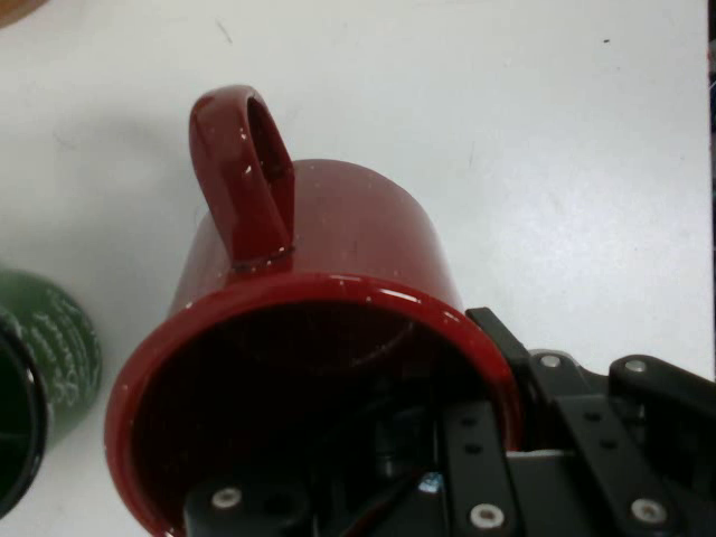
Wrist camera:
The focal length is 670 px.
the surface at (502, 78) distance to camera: 0.293 m.
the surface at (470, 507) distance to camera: 0.096 m.
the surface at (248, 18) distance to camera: 0.284 m.
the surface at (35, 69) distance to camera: 0.281 m.
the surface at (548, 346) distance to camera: 0.309 m.
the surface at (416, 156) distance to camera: 0.295 m.
